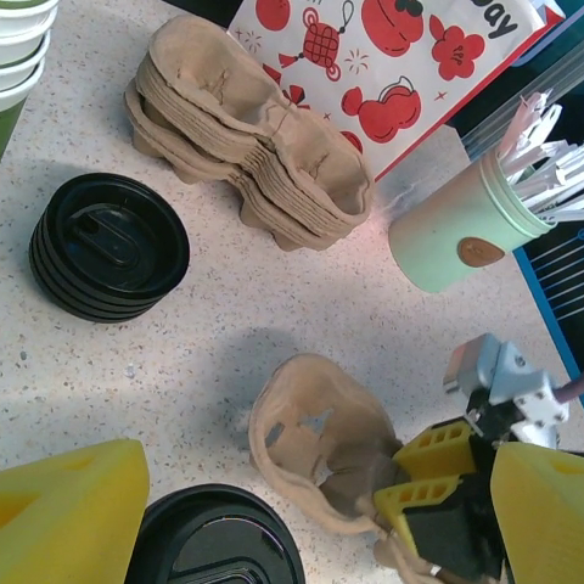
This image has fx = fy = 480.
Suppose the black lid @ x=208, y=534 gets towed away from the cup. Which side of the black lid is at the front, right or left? left
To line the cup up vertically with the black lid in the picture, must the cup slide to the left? yes
